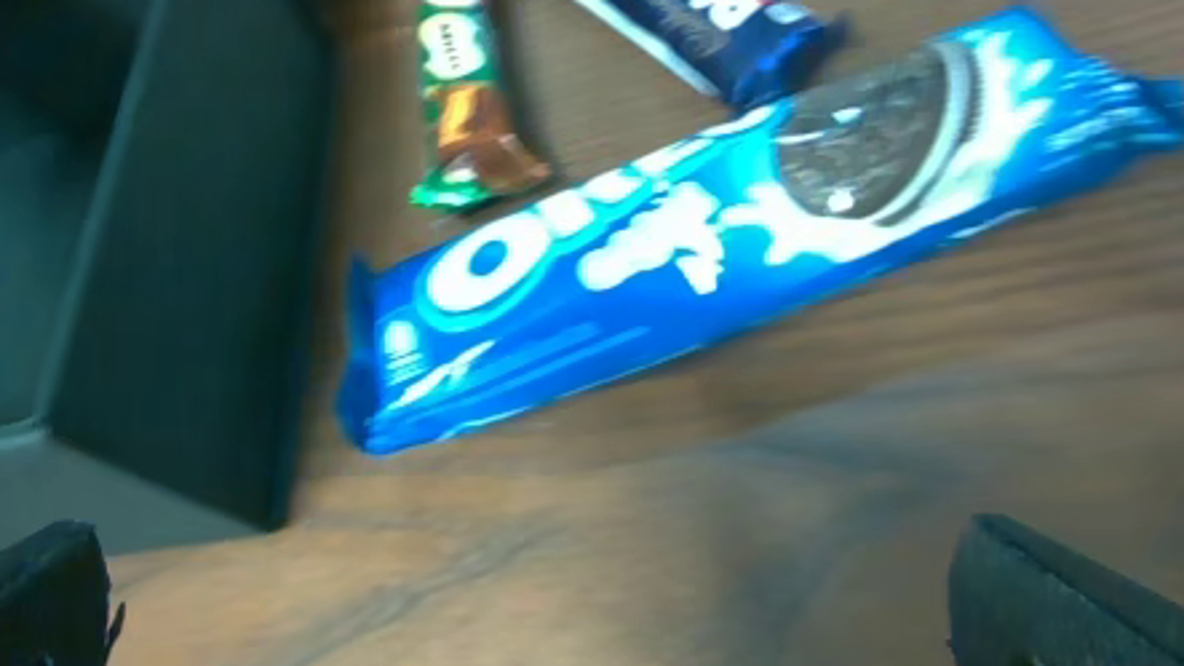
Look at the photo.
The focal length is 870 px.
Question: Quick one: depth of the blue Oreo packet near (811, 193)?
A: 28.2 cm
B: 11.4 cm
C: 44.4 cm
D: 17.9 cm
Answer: D

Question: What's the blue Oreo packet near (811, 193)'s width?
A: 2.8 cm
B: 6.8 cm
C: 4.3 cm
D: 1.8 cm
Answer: C

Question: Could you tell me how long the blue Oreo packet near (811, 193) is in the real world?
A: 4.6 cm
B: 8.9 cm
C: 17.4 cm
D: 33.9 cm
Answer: C

